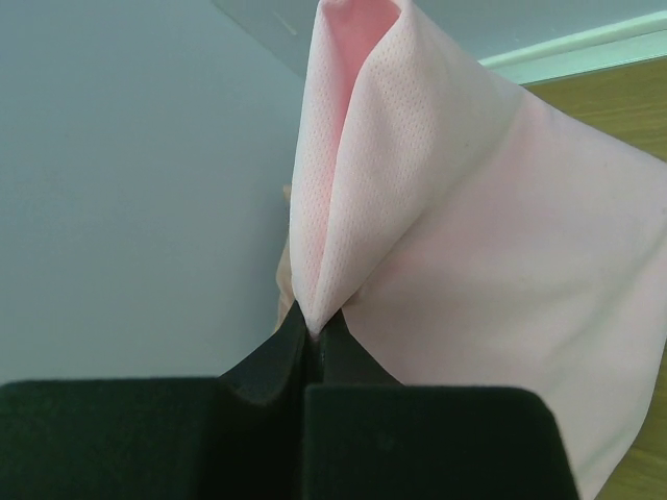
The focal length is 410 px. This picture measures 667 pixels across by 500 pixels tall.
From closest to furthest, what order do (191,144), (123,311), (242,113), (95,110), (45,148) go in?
(45,148), (95,110), (123,311), (191,144), (242,113)

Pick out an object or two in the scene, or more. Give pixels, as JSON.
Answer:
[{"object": "light-pink t-shirt", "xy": [469, 239]}]

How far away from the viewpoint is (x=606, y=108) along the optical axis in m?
0.289

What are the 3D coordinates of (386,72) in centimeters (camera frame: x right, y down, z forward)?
(1.4, -5.0, 11.1)

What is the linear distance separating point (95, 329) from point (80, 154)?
12.8 cm

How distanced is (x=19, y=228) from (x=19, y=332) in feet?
0.224

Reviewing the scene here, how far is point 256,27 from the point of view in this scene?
0.378 m

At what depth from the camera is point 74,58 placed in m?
0.282

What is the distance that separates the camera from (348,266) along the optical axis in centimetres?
11.1

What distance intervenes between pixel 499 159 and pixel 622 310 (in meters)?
0.098

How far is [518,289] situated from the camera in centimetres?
18.3

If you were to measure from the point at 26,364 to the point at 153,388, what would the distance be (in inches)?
12.20

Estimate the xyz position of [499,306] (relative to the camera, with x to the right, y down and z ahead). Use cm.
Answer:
(7.3, 2.3, 18.1)

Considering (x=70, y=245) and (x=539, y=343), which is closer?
(x=539, y=343)

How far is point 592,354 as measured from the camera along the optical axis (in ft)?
0.634

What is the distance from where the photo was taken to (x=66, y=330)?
286mm

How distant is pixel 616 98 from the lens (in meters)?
0.286
